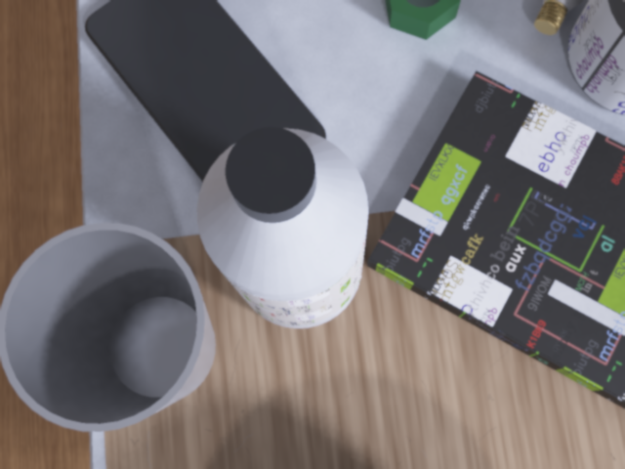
In terms of distance to the camera, which is greater: the bottle @ <286, 224> or the cup @ <104, 328>? Format: JSON
Answer:
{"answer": "cup"}
Which of the surface at <37, 223> and the phone @ <195, 74> is the camera farther from? Format: JSON
Answer:
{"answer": "surface at <37, 223>"}
What is the range offset of the surface at <41, 120> behind the surface at <614, 390> (millimetres)? Format: JSON
Answer:
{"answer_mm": 995}
From the camera's point of view, is the surface at <308, 234> or the surface at <62, 219> farther away? Format: JSON
Answer:
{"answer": "surface at <62, 219>"}
